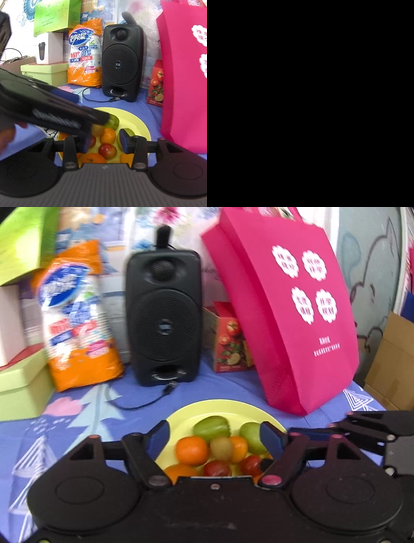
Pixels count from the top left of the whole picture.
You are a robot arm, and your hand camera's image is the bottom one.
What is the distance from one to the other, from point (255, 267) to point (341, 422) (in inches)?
9.67

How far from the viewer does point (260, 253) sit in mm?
272

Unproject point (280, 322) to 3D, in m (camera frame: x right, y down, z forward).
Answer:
(0.096, -0.081, 0.260)

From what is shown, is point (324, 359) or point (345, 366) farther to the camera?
point (345, 366)

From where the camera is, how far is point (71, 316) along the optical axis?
0.832 feet

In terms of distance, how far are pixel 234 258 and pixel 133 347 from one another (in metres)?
0.225

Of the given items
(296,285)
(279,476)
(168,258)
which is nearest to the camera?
(279,476)

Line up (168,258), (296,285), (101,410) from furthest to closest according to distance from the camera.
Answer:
(296,285) > (101,410) > (168,258)

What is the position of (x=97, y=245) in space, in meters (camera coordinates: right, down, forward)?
(-0.225, -0.256, 0.255)

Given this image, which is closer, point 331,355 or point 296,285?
point 296,285

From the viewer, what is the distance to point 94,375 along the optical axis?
30.1 cm

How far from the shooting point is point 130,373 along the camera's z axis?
36.2 cm

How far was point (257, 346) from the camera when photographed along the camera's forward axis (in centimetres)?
30.5

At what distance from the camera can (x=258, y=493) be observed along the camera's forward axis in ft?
0.171

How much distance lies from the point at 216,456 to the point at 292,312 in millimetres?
245

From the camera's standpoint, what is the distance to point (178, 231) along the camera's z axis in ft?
1.007

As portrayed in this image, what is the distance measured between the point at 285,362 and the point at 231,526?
0.834 ft

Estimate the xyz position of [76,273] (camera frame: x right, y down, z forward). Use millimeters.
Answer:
(-236, -180, 232)

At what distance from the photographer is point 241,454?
21.3cm

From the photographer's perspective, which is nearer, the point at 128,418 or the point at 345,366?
the point at 128,418

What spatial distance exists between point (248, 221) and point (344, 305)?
0.292m

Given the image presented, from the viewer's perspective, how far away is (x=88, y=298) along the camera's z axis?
0.263 m
